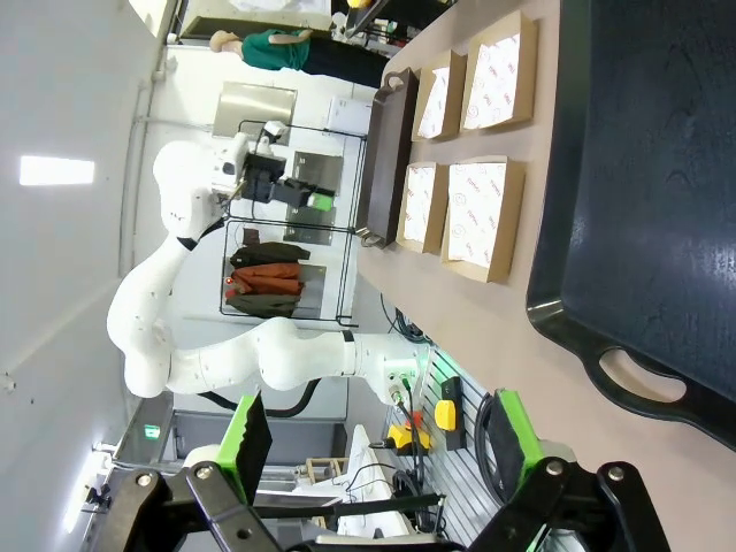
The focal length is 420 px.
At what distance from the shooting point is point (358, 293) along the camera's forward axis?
456.8 cm

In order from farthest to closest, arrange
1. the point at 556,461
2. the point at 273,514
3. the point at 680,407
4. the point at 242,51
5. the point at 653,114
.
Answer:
the point at 242,51 > the point at 273,514 > the point at 653,114 > the point at 680,407 > the point at 556,461

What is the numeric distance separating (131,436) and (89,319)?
1717 mm

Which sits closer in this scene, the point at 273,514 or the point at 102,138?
the point at 273,514

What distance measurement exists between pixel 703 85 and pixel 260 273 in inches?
168.86

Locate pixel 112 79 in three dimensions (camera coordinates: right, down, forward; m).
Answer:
(-2.157, -1.735, 2.716)

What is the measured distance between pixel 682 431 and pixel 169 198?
30.93 inches

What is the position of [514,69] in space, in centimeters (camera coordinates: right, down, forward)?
(17.0, -25.4, 42.1)

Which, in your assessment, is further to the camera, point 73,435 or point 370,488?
point 73,435

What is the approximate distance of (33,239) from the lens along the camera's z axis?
2.00 meters

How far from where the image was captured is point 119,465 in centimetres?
321.1

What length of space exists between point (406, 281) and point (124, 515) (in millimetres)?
715

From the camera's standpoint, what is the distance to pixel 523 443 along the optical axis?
0.10m

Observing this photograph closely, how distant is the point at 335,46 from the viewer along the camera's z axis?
2.58m

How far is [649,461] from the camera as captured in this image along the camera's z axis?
24.5 cm

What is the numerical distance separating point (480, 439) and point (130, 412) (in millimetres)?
4789

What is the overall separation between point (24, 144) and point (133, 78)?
1.94m

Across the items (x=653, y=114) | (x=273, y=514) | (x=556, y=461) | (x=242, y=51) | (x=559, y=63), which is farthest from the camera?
(x=242, y=51)

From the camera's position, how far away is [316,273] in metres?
4.56

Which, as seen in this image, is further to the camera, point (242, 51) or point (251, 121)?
point (251, 121)

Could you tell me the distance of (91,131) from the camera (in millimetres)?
2587

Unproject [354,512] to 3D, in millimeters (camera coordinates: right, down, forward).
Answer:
(-26, 399, 664)

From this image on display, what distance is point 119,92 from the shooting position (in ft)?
9.61
